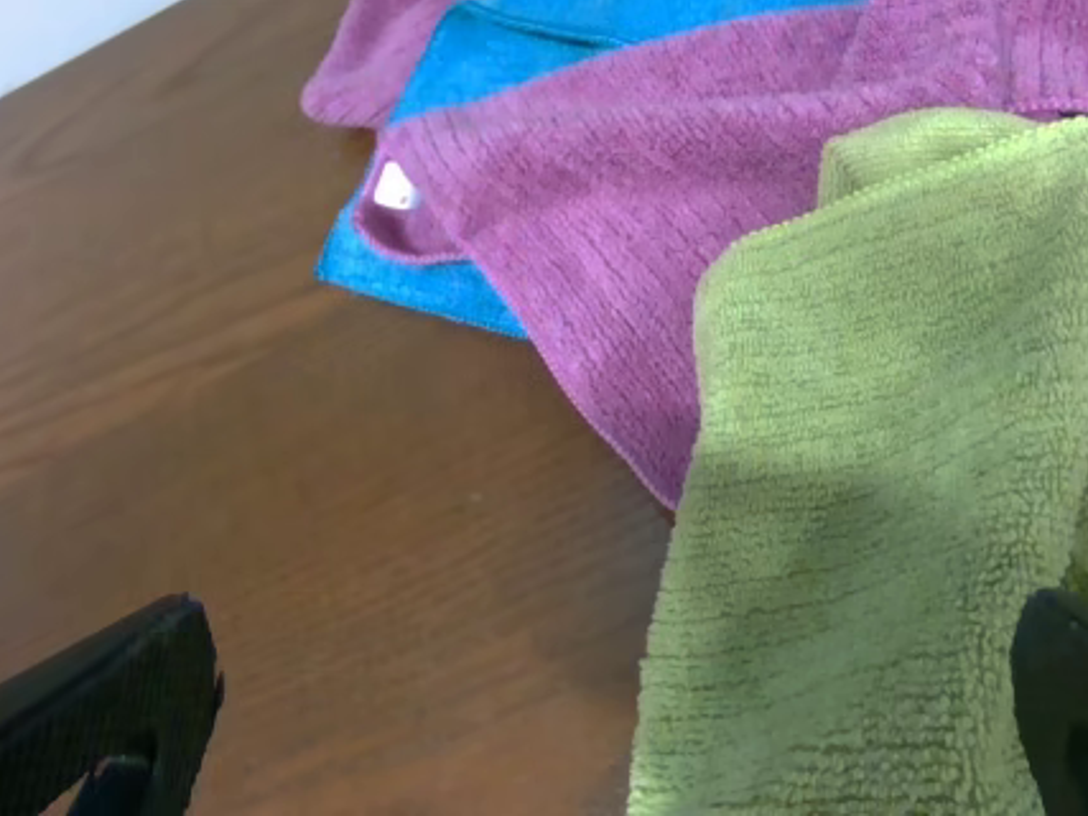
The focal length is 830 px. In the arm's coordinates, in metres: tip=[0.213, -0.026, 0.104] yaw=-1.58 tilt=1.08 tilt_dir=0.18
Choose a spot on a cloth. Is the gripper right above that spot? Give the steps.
Cloth: pixel (916, 460)
Going straight down, the gripper lands at: (772, 794)
Gap right in the image ≈ 0.043 m
Gap up in the image ≈ 0.055 m
Image right, in the arm's axes = (cos(yaw), sin(yaw)) = (cos(-1.58), sin(-1.58)) = (-0.009, -1.000)
Image up, in the arm's axes = (-sin(yaw), cos(yaw)) = (1.000, -0.009)
Move = gap right × image right + gap up × image up = 0.043 × (-0.009, -1.000) + 0.055 × (1.000, -0.009) = (0.055, -0.043) m
Target = tip + move = (0.213, -0.026) + (0.055, -0.043) = (0.268, -0.069) m
Length of the move = √(0.055² + (-0.043)²) = 0.070 m
Lined up (within 0.02 m)? 0.070 ≥ 0.02, so no
